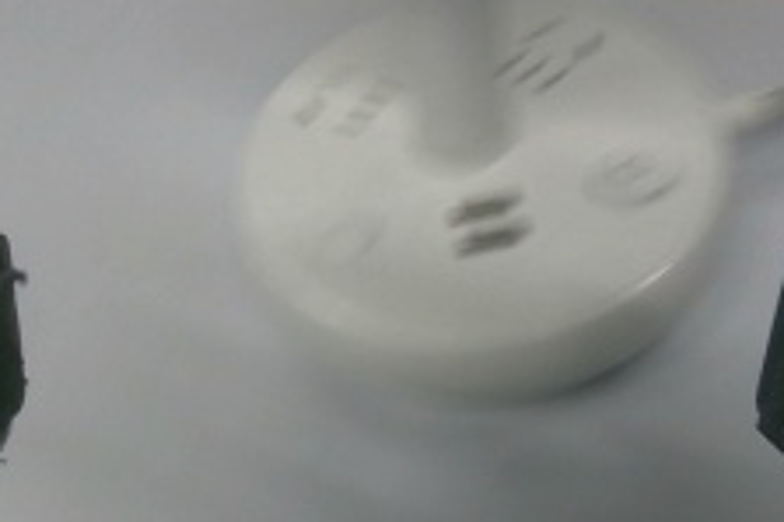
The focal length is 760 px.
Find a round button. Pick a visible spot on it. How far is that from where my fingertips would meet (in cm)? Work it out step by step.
Where the fingertips would meet: pixel (370, 268), depth ≈ 11.2 cm
Round button: pixel (635, 176), depth ≈ 16.6 cm
Forward = object depth − fingertip depth = 16.6 − 11.2 = 5.4 cm
Right of the fingertips ≈ 6.2 cm
Down from the fingertips ≈ -1.7 cm
Total distance = √(forward² + right² + down²) = √(5.4² + 6.2² + (-1.7)²) = 8.4 cm
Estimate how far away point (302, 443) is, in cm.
17.7
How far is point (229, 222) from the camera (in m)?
0.226
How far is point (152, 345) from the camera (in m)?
0.204
